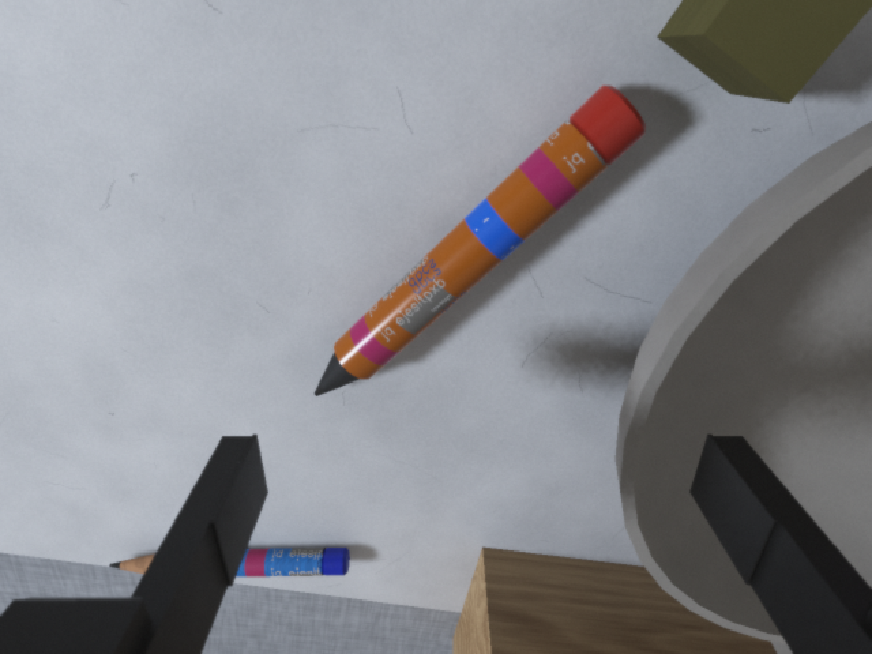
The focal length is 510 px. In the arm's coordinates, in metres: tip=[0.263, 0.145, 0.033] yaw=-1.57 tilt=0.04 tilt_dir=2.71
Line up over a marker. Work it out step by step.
Marker: pixel (488, 235)
Spot straight below the gripper: (468, 334)
Offset right in the image ≈ 0.002 m
Offset up in the image ≈ 0.034 m
Image right, in the arm's axes = (cos(yaw), sin(yaw)) = (cos(-1.57), sin(-1.57)) = (0.001, -1.000)
Image up, in the arm's axes = (-sin(yaw), cos(yaw)) = (1.000, 0.001)
Move = offset right × image right + offset up × image up = 0.002 × (0.001, -1.000) + 0.034 × (1.000, 0.001) = (0.034, -0.002) m
Goal = tip + move = (0.263, 0.145) + (0.034, -0.002) = (0.297, 0.143) m
Length of the move = √(0.034² + (-0.002)²) = 0.034 m
Lined up to begin with (within 0.02 m)? 0.034 ≥ 0.02, so no
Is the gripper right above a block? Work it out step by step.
Block: pixel (760, 41)
Spot straight below the gripper: (468, 334)
Offset right in the image ≈ 0.048 m
Offset up in the image ≈ 0.073 m
Image right, in the arm's axes = (cos(yaw), sin(yaw)) = (cos(-1.57), sin(-1.57)) = (0.001, -1.000)
Image up, in the arm's axes = (-sin(yaw), cos(yaw)) = (1.000, 0.001)
Move = offset right × image right + offset up × image up = 0.048 × (0.001, -1.000) + 0.073 × (1.000, 0.001) = (0.073, -0.048) m
Goal = tip + move = (0.263, 0.145) + (0.073, -0.048) = (0.336, 0.097) m
Length of the move = √(0.073² + (-0.048)²) = 0.087 m
Lined up (within 0.02 m)? 0.087 ≥ 0.02, so no
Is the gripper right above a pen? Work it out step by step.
Pen: pixel (273, 563)
Spot straight below the gripper: (468, 334)
Offset right in the image ≈ -0.068 m
Offset up in the image ≈ -0.091 m
Image right, in the arm's axes = (cos(yaw), sin(yaw)) = (cos(-1.57), sin(-1.57)) = (0.001, -1.000)
Image up, in the arm's axes = (-sin(yaw), cos(yaw)) = (1.000, 0.001)
Move = offset right × image right + offset up × image up = -0.068 × (0.001, -1.000) + (-0.091) × (1.000, 0.001) = (-0.091, 0.068) m
Goal = tip + move = (0.263, 0.145) + (-0.091, 0.068) = (0.172, 0.213) m
Length of the move = √((-0.091)² + 0.068²) = 0.114 m
Lined up (within 0.02 m)? 0.114 ≥ 0.02, so no
